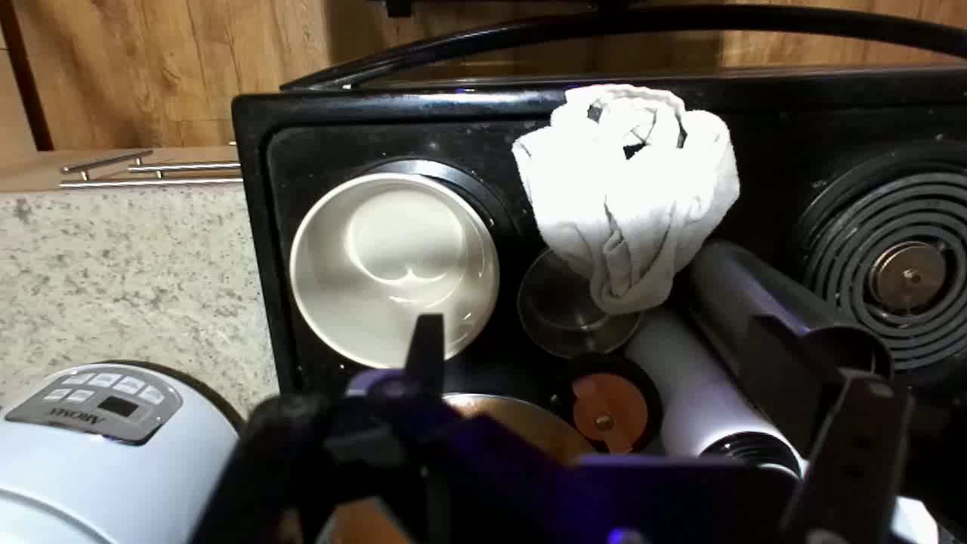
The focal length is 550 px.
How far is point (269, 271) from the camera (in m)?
0.49
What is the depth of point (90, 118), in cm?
136.8
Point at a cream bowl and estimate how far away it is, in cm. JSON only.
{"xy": [393, 264], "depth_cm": 48.5}
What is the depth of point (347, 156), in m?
0.47
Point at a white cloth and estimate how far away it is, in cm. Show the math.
Pixel: (635, 188)
Endpoints: (560, 106), (696, 252)
Apparent size = √((696 - 560)² + (252 - 106)²) = 200 px
Real size ≈ 15.8 cm
Depth = focal length × real size / apparent size = 550 × 15.8 / 200 = 43.5 cm
